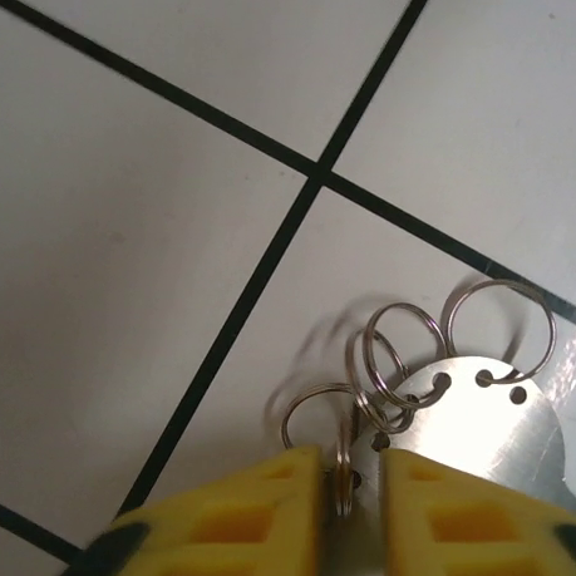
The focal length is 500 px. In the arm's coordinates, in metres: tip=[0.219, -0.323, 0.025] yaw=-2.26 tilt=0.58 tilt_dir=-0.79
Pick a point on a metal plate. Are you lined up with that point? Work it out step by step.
Metal plate: at (500, 439)
Where the gripper would land: (344, 453)
Error right in the picture ≈ 0.035 m
Error up in the picture ≈ 0.002 m
Picture right, in the arm's axes = (cos(yaw), sin(yaw)) = (cos(-2.26), sin(-2.26)) = (-0.636, -0.772)
Picture up, in the arm's axes = (-sin(yaw), cos(yaw)) = (0.772, -0.636)
Move = error right × picture right + error up × picture up = 0.035 × (-0.636, -0.772) + 0.002 × (0.772, -0.636) = (-0.021, -0.028) m
Goal = tip + move = (0.219, -0.323) + (-0.021, -0.028) = (0.198, -0.351) m
Length of the move = √((-0.021)² + (-0.028)²) = 0.035 m
Lined up (within 0.02 m)? 0.035 ≥ 0.02, so no
